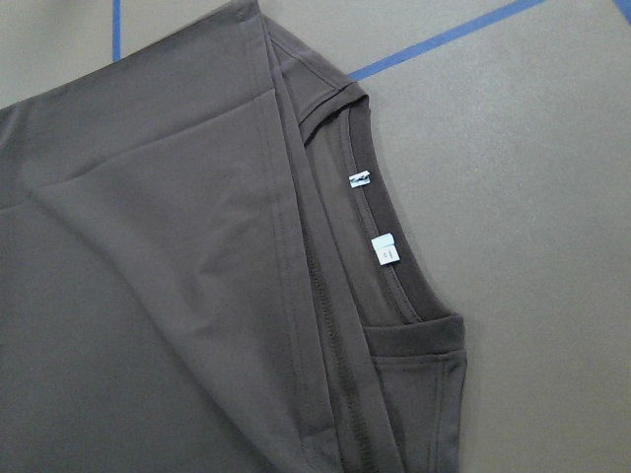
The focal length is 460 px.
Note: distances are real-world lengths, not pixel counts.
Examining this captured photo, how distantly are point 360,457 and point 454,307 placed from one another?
0.096 metres

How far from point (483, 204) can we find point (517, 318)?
2.73 inches

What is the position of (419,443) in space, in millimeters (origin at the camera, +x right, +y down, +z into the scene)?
(53, 108, 236)

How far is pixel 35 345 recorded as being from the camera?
35.4 cm

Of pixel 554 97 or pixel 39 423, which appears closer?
pixel 554 97

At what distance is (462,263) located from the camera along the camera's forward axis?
0.263m

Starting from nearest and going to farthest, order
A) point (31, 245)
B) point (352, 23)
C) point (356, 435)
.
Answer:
point (356, 435), point (352, 23), point (31, 245)

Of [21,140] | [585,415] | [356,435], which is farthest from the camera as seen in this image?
[21,140]

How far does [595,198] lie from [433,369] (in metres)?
0.129

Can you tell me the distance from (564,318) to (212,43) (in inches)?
14.09

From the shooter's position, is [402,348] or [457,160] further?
[457,160]

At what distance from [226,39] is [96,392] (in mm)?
308

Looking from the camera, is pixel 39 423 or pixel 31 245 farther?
pixel 31 245

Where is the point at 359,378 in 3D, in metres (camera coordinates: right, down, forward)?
(0.024, 0.082, 0.259)

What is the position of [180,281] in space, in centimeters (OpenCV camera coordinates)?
(-9.7, 3.3, 32.7)

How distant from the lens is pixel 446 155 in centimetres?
29.1

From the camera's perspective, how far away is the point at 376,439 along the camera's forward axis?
0.799ft

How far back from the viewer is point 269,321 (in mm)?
290

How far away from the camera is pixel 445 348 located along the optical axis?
0.246 metres

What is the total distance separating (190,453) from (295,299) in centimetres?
11.3

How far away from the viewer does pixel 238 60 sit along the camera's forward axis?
15.48 inches

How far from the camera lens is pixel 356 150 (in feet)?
1.033

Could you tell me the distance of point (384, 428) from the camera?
244mm
